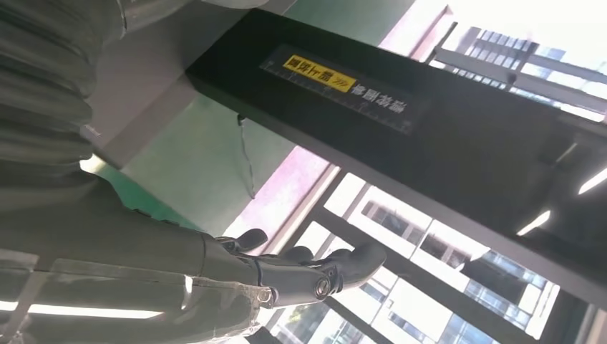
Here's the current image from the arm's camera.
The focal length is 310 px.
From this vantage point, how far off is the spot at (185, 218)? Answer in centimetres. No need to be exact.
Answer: 57 centimeters.
